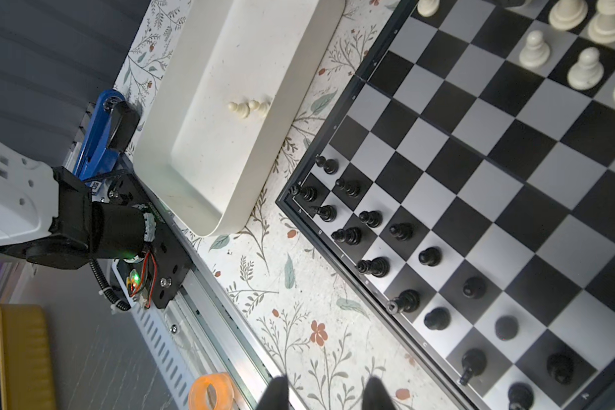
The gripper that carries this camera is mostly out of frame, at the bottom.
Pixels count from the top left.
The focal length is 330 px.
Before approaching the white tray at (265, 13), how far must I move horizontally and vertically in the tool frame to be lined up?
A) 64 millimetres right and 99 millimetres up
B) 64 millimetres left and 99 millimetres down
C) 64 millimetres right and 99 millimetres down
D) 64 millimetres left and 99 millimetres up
D)
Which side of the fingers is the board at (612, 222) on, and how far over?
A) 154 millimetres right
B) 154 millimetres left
A)
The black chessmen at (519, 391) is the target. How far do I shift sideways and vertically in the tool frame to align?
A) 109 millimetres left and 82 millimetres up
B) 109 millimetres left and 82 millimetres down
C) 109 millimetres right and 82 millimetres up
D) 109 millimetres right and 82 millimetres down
D)
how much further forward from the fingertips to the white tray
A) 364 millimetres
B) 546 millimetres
A)
